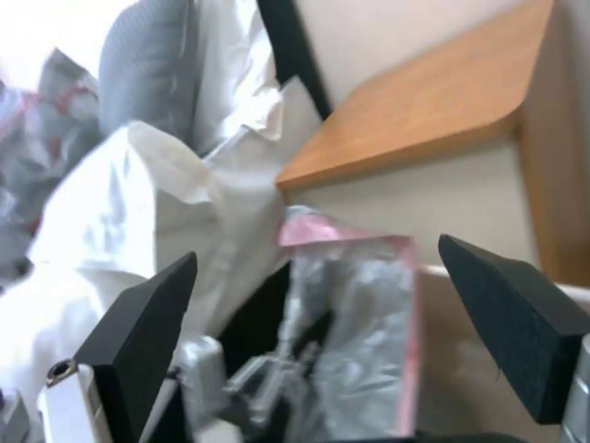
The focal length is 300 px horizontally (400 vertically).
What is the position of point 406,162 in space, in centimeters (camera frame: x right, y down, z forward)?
(14.2, -5.6, 37.7)

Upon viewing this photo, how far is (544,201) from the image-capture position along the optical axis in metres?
0.327

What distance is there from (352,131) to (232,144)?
0.249 meters

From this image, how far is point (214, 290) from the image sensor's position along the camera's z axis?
0.487 meters

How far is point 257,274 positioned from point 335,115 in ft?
1.010

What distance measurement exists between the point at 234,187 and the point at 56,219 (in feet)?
0.924

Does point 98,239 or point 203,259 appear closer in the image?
point 98,239

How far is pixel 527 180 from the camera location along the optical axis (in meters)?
0.307

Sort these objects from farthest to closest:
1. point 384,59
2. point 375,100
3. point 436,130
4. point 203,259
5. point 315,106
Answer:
point 315,106 → point 384,59 → point 375,100 → point 203,259 → point 436,130

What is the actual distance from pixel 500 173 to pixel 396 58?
0.412 meters

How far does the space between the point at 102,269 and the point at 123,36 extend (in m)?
0.403

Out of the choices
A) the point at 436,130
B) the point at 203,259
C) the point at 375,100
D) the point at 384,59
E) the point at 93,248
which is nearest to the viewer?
the point at 436,130

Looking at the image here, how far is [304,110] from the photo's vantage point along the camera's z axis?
2.472ft

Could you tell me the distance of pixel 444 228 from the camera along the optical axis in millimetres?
391

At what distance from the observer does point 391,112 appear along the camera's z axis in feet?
1.526

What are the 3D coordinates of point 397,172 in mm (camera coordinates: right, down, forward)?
(136, -48, 393)

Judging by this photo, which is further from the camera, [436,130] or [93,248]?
[93,248]

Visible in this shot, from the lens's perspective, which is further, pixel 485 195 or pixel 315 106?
pixel 315 106

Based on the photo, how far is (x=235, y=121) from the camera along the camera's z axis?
656 millimetres

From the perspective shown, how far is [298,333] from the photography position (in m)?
0.294

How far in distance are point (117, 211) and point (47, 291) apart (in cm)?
13.2

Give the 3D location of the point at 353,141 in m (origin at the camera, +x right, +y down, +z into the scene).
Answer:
(0.093, -0.094, 0.468)

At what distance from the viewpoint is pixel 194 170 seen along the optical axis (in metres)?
0.444
